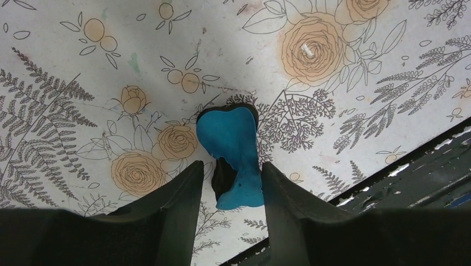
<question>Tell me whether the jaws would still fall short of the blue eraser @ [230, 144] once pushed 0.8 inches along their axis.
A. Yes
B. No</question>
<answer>B</answer>
